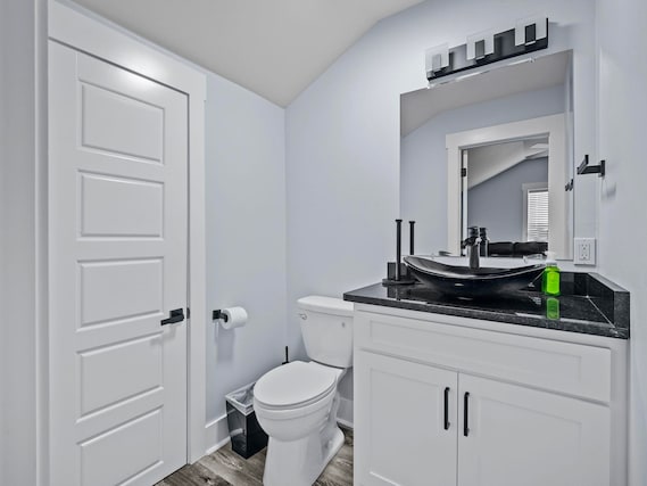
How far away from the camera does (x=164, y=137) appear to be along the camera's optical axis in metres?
1.63

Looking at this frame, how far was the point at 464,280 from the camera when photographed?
132 cm

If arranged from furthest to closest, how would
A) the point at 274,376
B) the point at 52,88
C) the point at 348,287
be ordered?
1. the point at 348,287
2. the point at 274,376
3. the point at 52,88

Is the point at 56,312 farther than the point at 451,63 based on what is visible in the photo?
No

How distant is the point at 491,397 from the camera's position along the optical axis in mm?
1209

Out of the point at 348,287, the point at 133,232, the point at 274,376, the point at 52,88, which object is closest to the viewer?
the point at 52,88

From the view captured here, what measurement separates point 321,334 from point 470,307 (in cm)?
96

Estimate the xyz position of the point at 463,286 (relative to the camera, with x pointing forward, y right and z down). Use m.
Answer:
(1.33, 0.53, 0.16)

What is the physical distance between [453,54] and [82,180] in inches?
72.5

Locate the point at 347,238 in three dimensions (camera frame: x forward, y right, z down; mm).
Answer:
(2161, 146, -27)

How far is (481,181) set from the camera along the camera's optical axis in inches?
71.2

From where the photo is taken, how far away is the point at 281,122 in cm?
239

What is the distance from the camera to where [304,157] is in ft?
7.63

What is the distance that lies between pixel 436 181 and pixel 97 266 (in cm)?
170

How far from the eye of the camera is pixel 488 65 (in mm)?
1731

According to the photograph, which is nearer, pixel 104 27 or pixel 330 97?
pixel 104 27

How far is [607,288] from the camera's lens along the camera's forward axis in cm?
113

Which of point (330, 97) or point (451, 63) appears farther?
point (330, 97)

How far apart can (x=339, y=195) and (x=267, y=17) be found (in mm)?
1030

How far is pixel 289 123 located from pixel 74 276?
162cm

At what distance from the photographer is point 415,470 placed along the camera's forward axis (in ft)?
4.50

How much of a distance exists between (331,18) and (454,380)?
1910mm

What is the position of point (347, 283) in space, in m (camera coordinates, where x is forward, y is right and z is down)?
(2.16, 0.15, 0.26)
